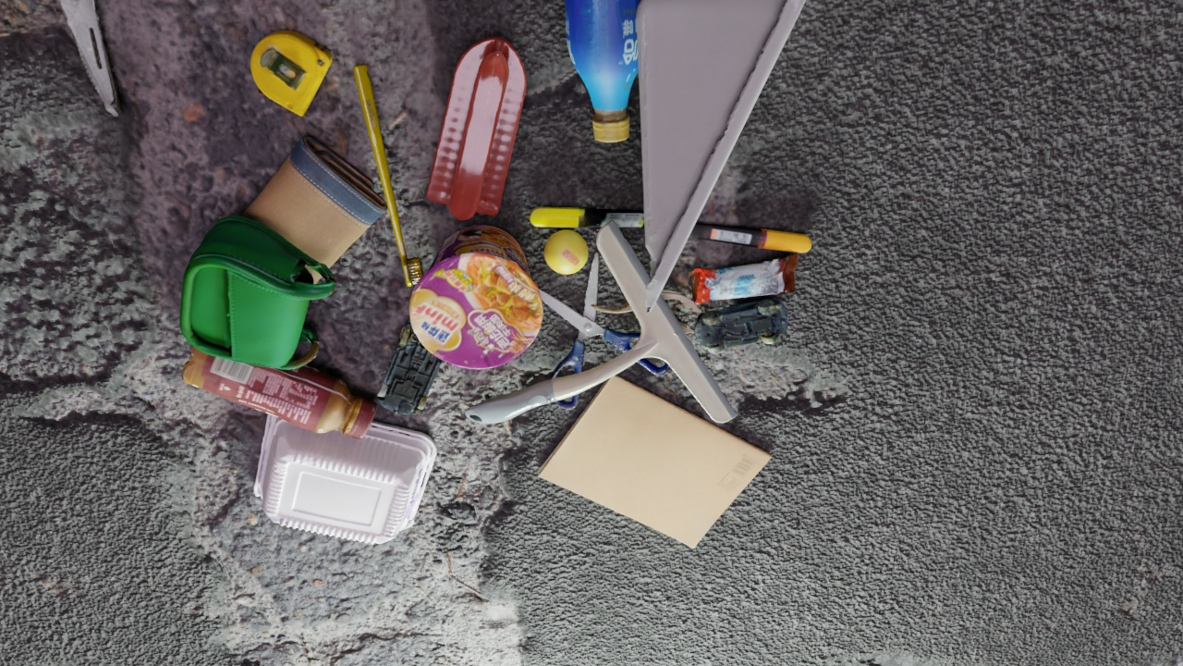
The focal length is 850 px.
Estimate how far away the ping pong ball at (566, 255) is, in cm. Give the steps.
Edges: (566, 229), (566, 275)
True span across the line of sight ≈ 4.2 cm
Span in the image = 275 − 229 = 46 px
Distance from the camera = focal length × true span ÷ span in the image = 850 × 4.2 ÷ 46 = 77.6 cm
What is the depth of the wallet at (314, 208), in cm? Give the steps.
Edges: (275, 172), (359, 238)
True span across the line of sight ≈ 9.4 cm
Span in the image = √((359 − 275)² + (238 − 172)²) = 107 px
Distance from the camera = focal length × true span ÷ span in the image = 850 × 9.4 ÷ 107 = 74.7 cm
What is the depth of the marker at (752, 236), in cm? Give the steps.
Edges: (693, 229), (812, 245)
True span across the line of sight ≈ 11.1 cm
Span in the image = √((812 − 693)² + (245 − 229)²) = 120 px
Distance from the camera = focal length × true span ÷ span in the image = 850 × 11.1 ÷ 120 = 78.6 cm
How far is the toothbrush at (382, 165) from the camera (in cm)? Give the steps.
Edges: (359, 64), (416, 282)
True span across the line of sight ≈ 19.2 cm
Span in the image = √((416 − 359)² + (282 − 64)²) = 225 px
Distance from the camera = focal length × true span ÷ span in the image = 850 × 19.2 ÷ 225 = 72.5 cm
